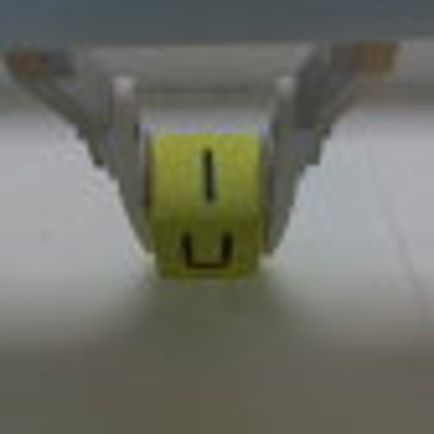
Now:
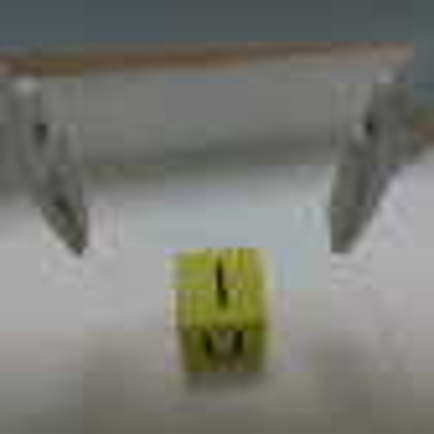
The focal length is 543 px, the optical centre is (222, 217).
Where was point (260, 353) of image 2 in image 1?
[251, 269]
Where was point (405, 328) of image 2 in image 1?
out of view
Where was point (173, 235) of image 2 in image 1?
hidden
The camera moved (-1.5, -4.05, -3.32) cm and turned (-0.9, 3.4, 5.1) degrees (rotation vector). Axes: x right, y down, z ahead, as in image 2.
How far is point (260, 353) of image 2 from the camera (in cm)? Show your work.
Match in image 1: (251, 269)
Lens distortion: small
With the camera's turn undone = (251, 269) rotated by (0.9, -3.4, -5.1) degrees = (223, 259)
Disparity in y = 259 - 353 = -94 px
Pixels from centre = 259 - 217 = 42 px
Depth = (focal length × move down - pixels from centre × move ahead) / disparity = (543 × (-4.05) - 42 × (-3.32)) / (-94) = (-2199.15 - (-139.44)) / (-94) = -2059.71 / (-94) = 21.9 cm
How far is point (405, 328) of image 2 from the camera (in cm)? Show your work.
Match in image 1: out of view, so can't triangulate
Depth by eye ≈ 23.5 cm
